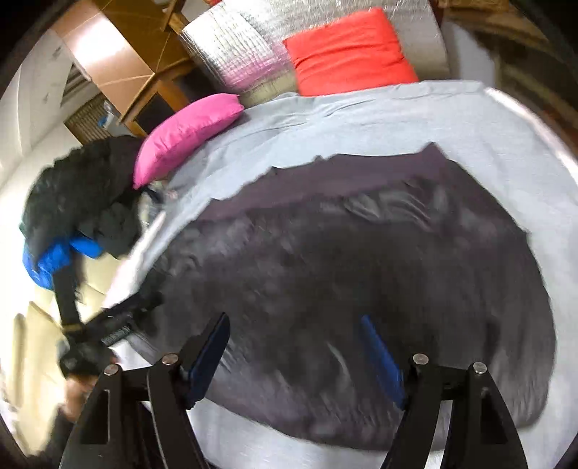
how much behind the spot at (323, 264) is the bedsheet at (361, 123)
I need it in mm. 173 mm.
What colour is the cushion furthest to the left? Bright pink
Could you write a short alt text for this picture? A dark quilted item lies spread on a bed with bright cushions behind it and black gripper fingers in the foreground.
which is nearer, the jacket at (343, 281) or the spot at (193, 147) The jacket at (343, 281).
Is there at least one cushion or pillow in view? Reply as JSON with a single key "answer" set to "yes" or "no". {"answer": "yes"}
Determine the distance from the jacket at (343, 281) to the spot at (214, 412). I need it in mm. 201 mm.
